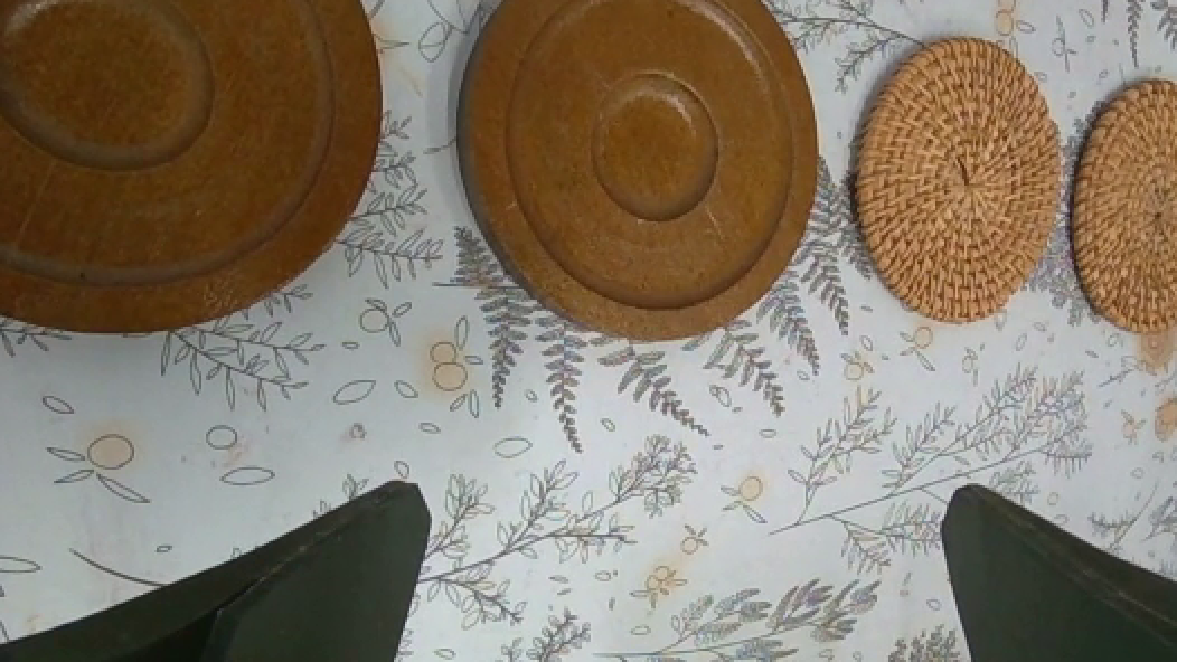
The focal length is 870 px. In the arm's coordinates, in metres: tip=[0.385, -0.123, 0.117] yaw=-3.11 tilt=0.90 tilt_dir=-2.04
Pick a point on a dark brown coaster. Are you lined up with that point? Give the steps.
Dark brown coaster: pixel (641, 135)
Where the gripper would land if lowered straight down: (485, 421)
Gap right in the image ≈ 0.045 m
Gap up in the image ≈ 0.079 m
Image right, in the arm's axes = (cos(yaw), sin(yaw)) = (cos(-3.11), sin(-3.11)) = (-1.000, -0.032)
Image up, in the arm's axes = (-sin(yaw), cos(yaw)) = (0.032, -1.000)
Move = gap right · image right + gap up · image up = 0.045 · (-1.000, -0.032) + 0.079 · (0.032, -1.000) = (-0.042, -0.080) m
New position = tip + move = (0.385, -0.123) + (-0.042, -0.080) = (0.343, -0.203) m
Length of the move = √((-0.042)² + (-0.080)²) = 0.090 m
Lined up (within 0.02 m)? 0.090 ≥ 0.02, so no
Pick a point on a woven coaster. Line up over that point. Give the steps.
Woven coaster: pixel (958, 162)
Where the gripper would land if lowered straight down: (485, 421)
Gap right in the image ≈ 0.169 m
Gap up in the image ≈ 0.082 m
Image right, in the arm's axes = (cos(yaw), sin(yaw)) = (cos(-3.11), sin(-3.11)) = (-1.000, -0.032)
Image up, in the arm's axes = (-sin(yaw), cos(yaw)) = (0.032, -1.000)
Move = gap right · image right + gap up · image up = 0.169 · (-1.000, -0.032) + 0.082 · (0.032, -1.000) = (-0.166, -0.087) m
New position = tip + move = (0.385, -0.123) + (-0.166, -0.087) = (0.219, -0.210) m
Length of the move = √((-0.166)² + (-0.087)²) = 0.187 m
Lined up already (within 0.02 m)? 0.187 ≥ 0.02, so no
